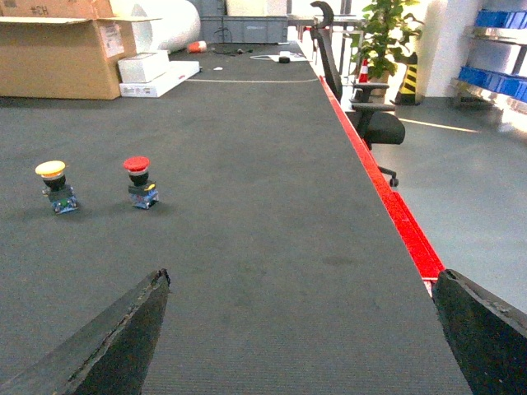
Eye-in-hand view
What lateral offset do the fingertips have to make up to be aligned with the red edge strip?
19.8 centimetres to the right
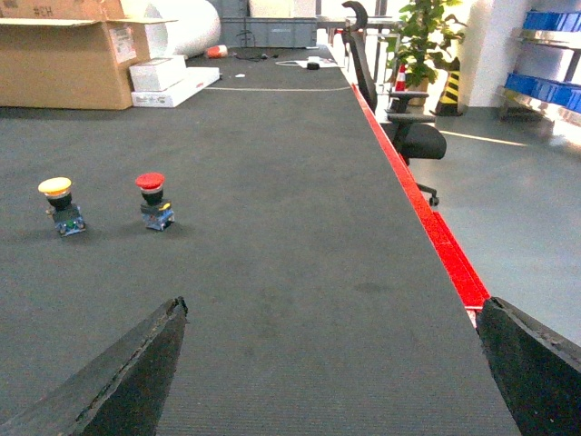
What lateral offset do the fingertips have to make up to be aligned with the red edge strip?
19.7 centimetres to the right
